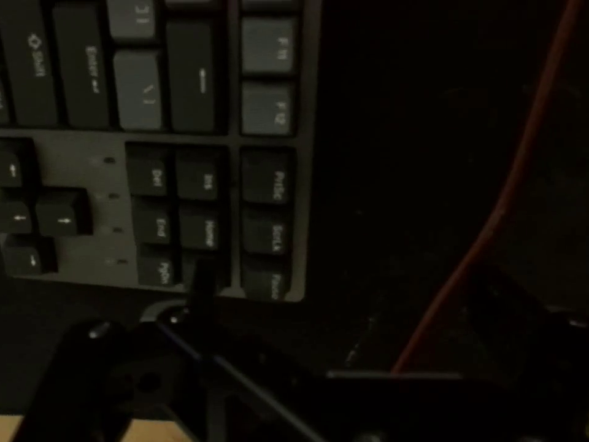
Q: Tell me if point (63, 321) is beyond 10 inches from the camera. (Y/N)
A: N
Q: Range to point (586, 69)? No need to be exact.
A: 16 centimetres
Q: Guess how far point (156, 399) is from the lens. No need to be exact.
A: 11 centimetres
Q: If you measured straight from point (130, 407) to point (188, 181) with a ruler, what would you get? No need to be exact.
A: 7 centimetres
